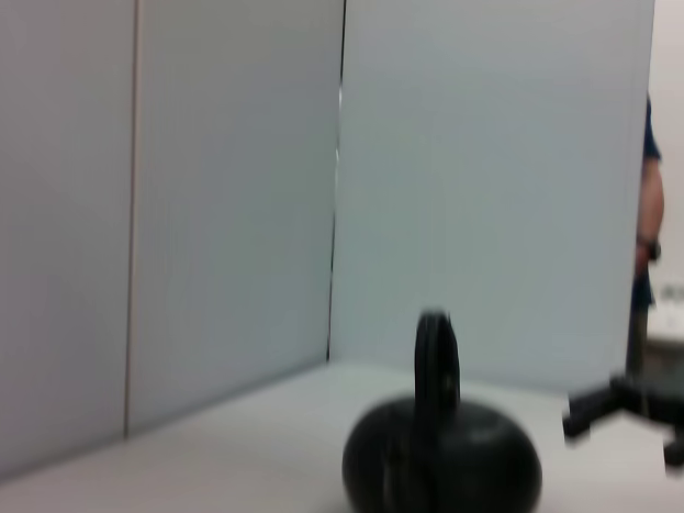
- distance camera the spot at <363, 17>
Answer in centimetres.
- Around 96.4 cm.
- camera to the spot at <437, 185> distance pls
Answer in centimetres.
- Around 92.5 cm.
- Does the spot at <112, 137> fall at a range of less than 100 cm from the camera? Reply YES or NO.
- YES.
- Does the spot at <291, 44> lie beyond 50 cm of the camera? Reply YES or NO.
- YES.
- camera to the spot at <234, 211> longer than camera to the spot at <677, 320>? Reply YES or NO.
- NO.
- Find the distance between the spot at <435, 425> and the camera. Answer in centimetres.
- Around 41.9 cm.
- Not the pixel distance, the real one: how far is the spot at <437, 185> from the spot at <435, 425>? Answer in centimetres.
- Around 55.0 cm.
